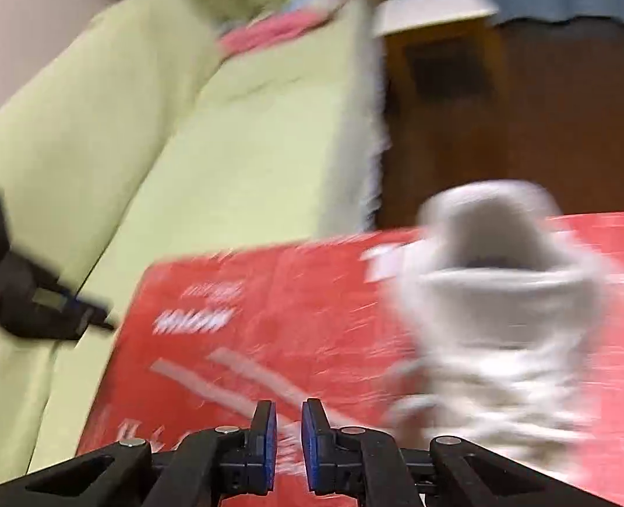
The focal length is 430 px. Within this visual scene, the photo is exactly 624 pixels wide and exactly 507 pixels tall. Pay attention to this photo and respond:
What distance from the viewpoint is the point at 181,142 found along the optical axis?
4.269 ft

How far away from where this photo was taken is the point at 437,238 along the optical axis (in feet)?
0.714

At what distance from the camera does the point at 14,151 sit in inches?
33.17

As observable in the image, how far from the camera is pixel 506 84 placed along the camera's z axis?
1604 mm

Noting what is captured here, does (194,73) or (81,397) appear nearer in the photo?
(81,397)

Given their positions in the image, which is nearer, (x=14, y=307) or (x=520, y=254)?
(x=520, y=254)

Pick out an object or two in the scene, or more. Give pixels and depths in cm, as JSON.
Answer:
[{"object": "shoe", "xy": [500, 337], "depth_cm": 16.6}]

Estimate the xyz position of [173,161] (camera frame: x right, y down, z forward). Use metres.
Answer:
(-0.405, -0.283, 1.240)

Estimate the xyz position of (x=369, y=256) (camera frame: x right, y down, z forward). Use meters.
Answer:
(0.048, 0.002, 0.369)

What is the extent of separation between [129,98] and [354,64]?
716mm

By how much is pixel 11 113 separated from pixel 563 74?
1.979 metres

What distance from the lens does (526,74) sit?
5.284 ft

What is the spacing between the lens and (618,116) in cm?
128.0

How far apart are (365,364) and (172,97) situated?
136.3cm

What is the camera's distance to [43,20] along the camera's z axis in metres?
1.249

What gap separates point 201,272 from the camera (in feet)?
1.442

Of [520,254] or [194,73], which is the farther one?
[194,73]

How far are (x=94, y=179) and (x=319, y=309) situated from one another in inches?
37.70
